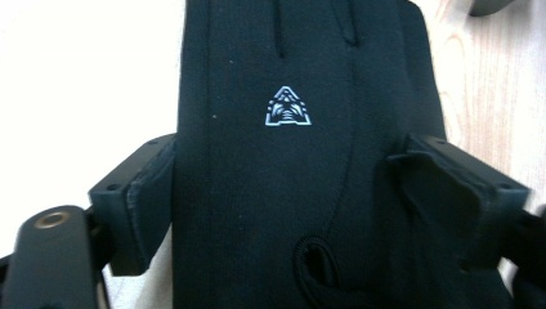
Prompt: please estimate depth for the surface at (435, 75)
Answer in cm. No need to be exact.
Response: About 13 centimeters

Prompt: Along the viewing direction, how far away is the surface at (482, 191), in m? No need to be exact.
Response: About 0.06 meters

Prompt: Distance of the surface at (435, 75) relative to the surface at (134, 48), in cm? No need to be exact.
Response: About 13 centimeters

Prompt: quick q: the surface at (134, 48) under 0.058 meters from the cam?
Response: No

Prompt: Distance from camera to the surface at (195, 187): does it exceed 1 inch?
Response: Yes

